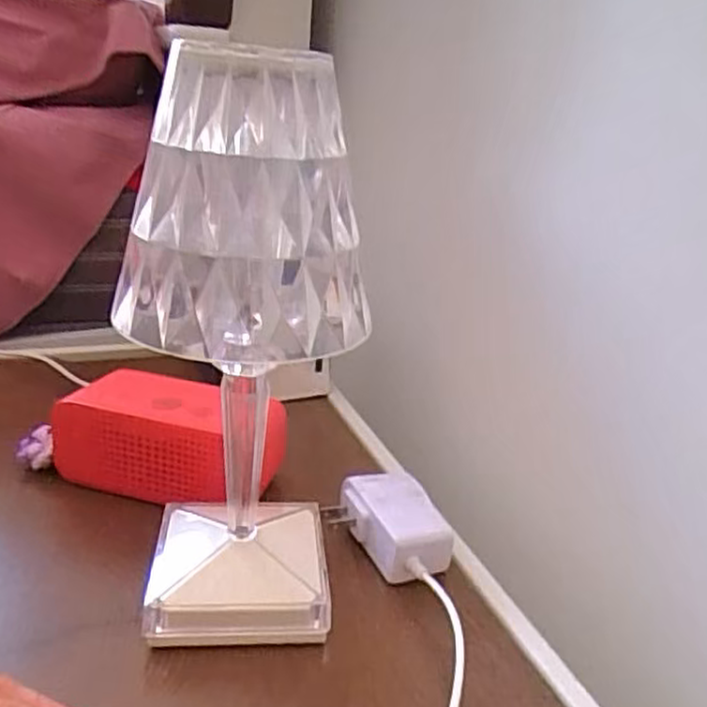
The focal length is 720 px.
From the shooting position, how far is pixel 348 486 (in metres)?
0.428

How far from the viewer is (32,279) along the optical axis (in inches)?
26.59

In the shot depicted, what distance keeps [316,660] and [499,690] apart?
85mm

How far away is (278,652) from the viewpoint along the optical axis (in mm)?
339

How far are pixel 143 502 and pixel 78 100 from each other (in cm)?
43.2

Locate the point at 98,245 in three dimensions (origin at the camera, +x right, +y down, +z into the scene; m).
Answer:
(-0.248, -0.106, 0.702)

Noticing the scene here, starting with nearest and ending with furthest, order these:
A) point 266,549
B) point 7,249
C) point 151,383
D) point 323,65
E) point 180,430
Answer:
point 323,65, point 266,549, point 180,430, point 151,383, point 7,249

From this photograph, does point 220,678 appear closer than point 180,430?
Yes

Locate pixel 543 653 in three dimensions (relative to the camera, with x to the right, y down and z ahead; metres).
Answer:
(0.092, 0.145, 0.348)

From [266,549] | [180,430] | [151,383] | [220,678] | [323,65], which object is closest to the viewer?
[323,65]

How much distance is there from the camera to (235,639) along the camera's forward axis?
33.6cm

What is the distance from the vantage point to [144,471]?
0.434 m

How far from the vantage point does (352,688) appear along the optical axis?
32.4cm

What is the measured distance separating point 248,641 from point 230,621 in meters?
0.014

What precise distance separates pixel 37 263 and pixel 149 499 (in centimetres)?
33.7

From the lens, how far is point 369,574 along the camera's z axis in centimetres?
39.9

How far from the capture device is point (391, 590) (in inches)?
15.24

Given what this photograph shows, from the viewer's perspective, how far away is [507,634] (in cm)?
36.2

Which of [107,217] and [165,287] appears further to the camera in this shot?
[107,217]

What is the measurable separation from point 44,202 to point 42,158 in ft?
0.129

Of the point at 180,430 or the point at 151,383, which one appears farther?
the point at 151,383

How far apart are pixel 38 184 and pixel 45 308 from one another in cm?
13.6

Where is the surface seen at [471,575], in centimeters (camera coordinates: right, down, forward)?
(6.5, 12.2, 39.5)
